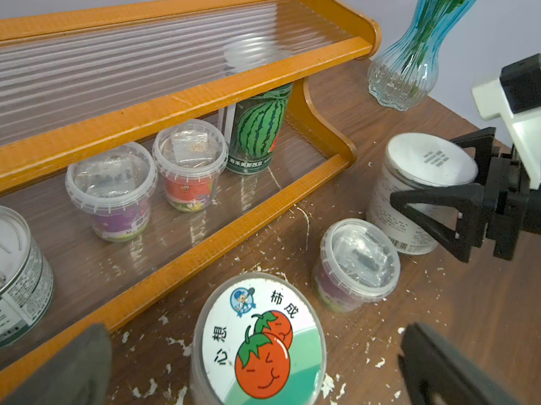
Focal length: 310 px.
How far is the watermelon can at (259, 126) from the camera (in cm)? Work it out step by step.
Real size: about 5.0 cm
Edge pixels: (234, 119), (278, 132)
Apparent size = sqrt((278 - 234)^2 + (132 - 119)^2) = 46 px
Depth = focal length * real size / apparent size = 310 * 5.0 / 46 = 33.7 cm
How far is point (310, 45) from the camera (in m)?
0.302
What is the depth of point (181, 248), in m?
0.303
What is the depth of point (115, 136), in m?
0.174
